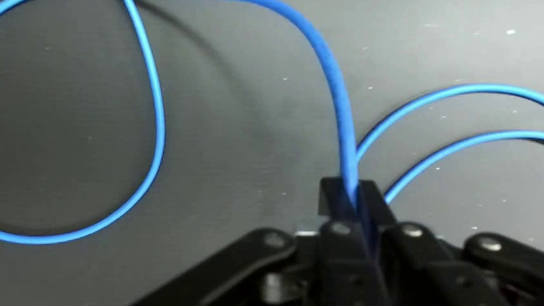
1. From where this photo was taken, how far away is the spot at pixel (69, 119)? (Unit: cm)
The camera is separated from the spot at pixel (69, 119) by 36.7 centimeters.
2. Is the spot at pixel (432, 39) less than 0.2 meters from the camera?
No
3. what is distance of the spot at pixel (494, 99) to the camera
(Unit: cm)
The spot at pixel (494, 99) has a depth from the camera of 36.7 centimeters.
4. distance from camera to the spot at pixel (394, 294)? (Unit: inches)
The z-distance from the camera to the spot at pixel (394, 294) is 5.0 inches.
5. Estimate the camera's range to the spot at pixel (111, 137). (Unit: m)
From the lens, the spot at pixel (111, 137) is about 0.368 meters away.
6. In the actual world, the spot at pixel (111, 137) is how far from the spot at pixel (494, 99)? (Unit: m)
Measured in 3D, the distance from the spot at pixel (111, 137) to the spot at pixel (494, 99) is 0.298 meters.
